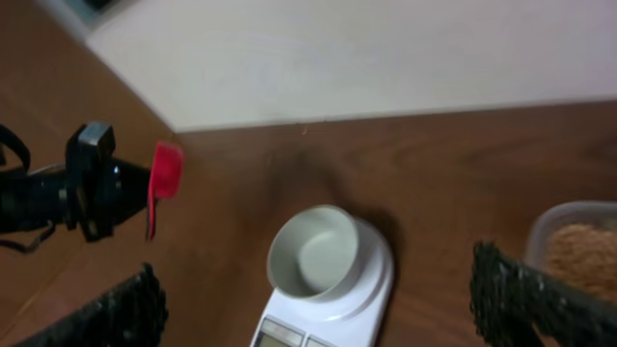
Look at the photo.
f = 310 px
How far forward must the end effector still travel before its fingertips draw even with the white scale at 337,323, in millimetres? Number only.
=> 185
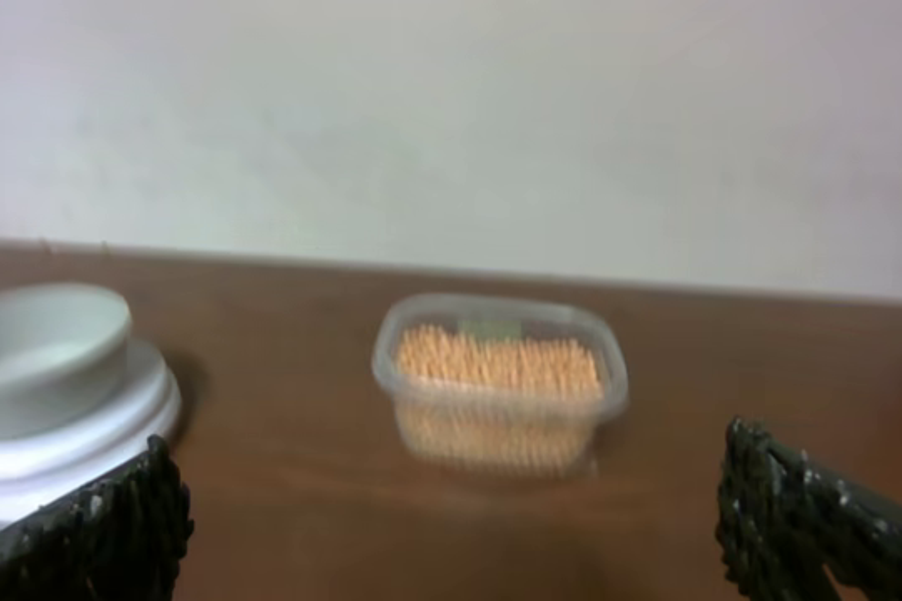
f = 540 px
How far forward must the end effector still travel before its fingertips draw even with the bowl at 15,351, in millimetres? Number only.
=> 237
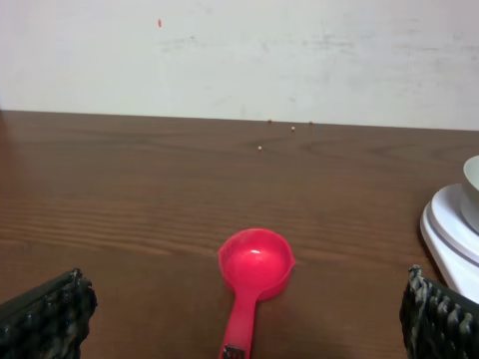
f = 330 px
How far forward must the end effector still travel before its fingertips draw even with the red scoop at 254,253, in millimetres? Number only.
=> 171
